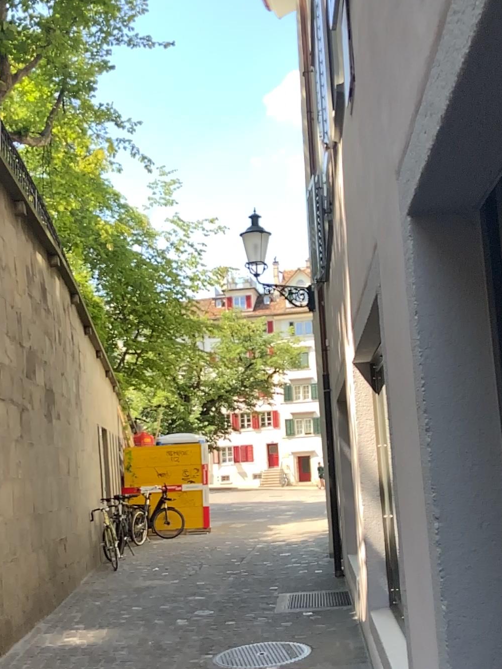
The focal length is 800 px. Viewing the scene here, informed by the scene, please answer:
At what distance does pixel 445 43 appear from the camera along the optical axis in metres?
1.50

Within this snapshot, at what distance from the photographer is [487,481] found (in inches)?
84.1

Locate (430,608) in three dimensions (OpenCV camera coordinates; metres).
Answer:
(0.49, 0.74, 2.12)

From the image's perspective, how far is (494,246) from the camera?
7.19 ft

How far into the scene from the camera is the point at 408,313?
2258 mm

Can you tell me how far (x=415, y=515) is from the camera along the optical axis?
2290 millimetres

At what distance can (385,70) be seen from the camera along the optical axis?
2654 mm

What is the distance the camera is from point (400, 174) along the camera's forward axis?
7.08 feet

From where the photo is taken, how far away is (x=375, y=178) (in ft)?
11.1

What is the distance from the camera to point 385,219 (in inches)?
128
